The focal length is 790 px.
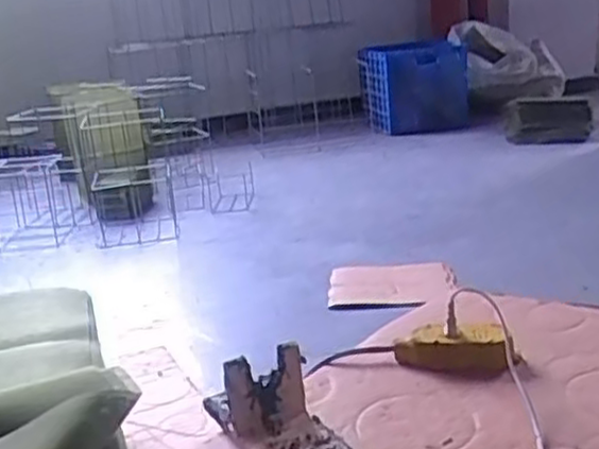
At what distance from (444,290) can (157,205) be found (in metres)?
1.24

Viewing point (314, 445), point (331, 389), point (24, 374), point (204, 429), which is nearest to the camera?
point (314, 445)

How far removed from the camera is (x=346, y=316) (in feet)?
6.28

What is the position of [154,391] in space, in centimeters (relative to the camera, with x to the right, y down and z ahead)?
(-29.1, 33.5, 157.8)

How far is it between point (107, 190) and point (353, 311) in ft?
3.79

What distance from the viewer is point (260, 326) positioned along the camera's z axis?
73.73 inches

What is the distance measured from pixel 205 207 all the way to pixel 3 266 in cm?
79.5

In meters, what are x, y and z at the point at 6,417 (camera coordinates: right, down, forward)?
(-0.514, 0.340, 1.377)

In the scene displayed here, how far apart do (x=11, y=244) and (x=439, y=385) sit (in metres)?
2.08

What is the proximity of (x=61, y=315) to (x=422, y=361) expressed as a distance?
124.9cm

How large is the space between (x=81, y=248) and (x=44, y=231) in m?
0.30

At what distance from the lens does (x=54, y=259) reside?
241.5cm

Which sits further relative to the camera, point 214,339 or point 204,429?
point 214,339

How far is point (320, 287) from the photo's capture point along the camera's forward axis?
2070mm

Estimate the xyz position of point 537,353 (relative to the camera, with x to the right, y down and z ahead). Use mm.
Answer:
(277, 151, 922)

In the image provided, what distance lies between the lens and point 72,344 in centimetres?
178.7

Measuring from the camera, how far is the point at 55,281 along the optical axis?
2.18m

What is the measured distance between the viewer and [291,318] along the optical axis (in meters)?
1.91

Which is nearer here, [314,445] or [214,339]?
[314,445]

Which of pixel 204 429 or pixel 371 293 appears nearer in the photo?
pixel 204 429

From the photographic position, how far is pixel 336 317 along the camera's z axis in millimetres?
1904

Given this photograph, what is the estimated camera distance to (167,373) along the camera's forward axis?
5.483ft

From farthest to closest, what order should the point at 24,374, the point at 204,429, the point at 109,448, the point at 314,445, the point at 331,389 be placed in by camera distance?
the point at 24,374 → the point at 204,429 → the point at 109,448 → the point at 331,389 → the point at 314,445
